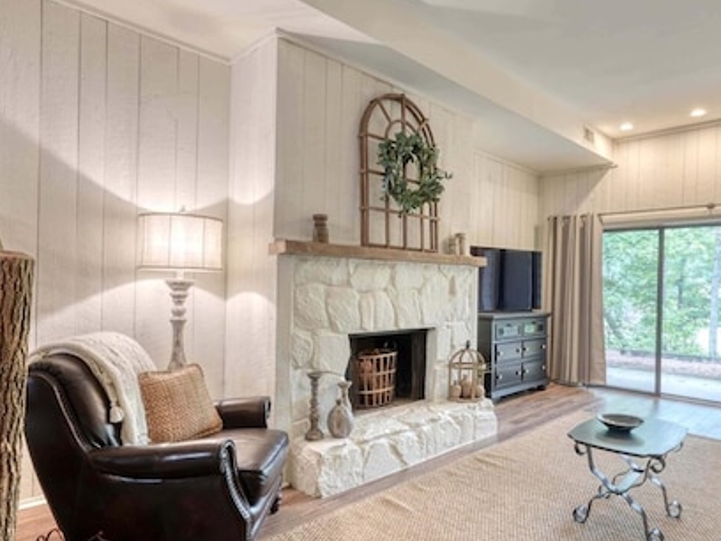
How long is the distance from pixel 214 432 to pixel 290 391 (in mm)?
549

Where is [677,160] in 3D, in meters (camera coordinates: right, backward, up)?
(3.40, -4.75, 1.18)

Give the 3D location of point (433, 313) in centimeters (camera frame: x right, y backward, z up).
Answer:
(60, -367, -35)

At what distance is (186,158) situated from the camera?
3.08 m

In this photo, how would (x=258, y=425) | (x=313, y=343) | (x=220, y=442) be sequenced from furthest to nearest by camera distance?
(x=313, y=343) → (x=258, y=425) → (x=220, y=442)

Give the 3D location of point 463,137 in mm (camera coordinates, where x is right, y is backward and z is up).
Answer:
(920, -4059, 1151)

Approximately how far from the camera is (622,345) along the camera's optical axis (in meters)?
5.23

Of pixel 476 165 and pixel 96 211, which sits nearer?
pixel 96 211

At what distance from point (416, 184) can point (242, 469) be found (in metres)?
2.31

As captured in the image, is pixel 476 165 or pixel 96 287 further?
pixel 476 165

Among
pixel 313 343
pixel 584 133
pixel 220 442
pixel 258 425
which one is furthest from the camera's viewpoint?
pixel 584 133

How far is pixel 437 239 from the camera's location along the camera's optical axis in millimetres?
3745

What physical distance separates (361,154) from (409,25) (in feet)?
2.83

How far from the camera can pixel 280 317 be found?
9.18ft

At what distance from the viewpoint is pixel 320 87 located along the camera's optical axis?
305cm

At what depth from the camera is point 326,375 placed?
9.86 feet

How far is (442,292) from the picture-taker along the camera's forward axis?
3.74 metres

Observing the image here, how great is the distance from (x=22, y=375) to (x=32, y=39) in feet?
7.20

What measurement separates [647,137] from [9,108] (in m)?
5.54

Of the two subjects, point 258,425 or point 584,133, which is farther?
point 584,133

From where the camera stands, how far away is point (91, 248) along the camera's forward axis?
2.75 m

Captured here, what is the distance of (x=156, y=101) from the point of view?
2.97m

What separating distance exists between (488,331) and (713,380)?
253cm
